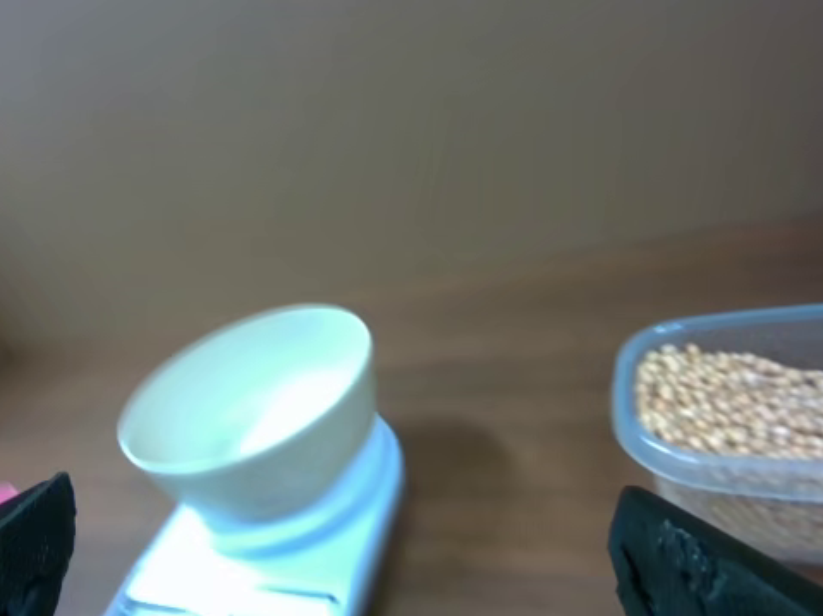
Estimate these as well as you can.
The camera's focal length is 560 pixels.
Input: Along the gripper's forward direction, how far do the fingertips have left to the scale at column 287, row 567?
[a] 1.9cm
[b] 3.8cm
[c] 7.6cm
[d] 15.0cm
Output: d
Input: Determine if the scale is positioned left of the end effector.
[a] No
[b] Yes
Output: b
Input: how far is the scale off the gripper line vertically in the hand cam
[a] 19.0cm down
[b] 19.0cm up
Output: a
